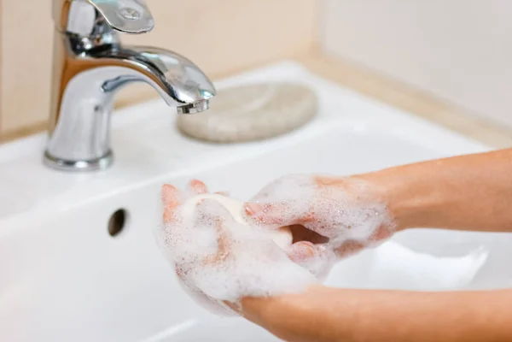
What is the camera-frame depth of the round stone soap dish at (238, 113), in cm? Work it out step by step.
Edge pixels: (176, 121), (318, 105)
Real span across the line of sight ≈ 11.6 cm
Apparent span = √((318 − 176)² + (121 − 105)²) = 143 px
Focal length ≈ 1130 px
Distance from the camera = focal length × real span / apparent span = 1130 × 11.6 / 143 = 91.7 cm
